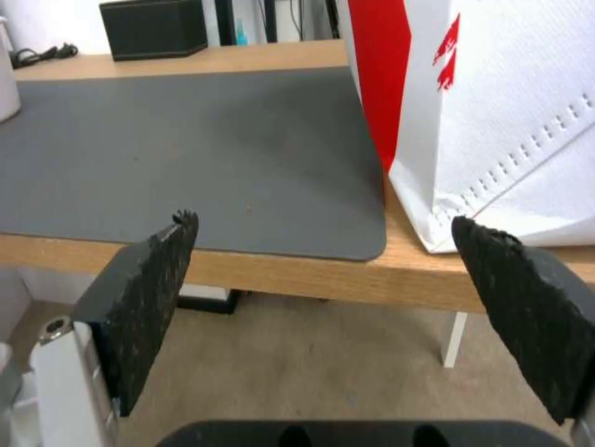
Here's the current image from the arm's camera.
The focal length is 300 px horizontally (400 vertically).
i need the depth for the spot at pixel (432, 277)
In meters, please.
0.202 meters.

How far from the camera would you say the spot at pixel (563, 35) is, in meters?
0.143 meters.

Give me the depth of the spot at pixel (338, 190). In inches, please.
10.4 inches.

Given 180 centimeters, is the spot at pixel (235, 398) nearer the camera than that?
Yep.

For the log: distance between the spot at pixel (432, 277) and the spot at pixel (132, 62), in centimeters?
79.6 centimeters.

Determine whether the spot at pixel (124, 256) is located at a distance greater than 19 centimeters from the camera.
Nope.

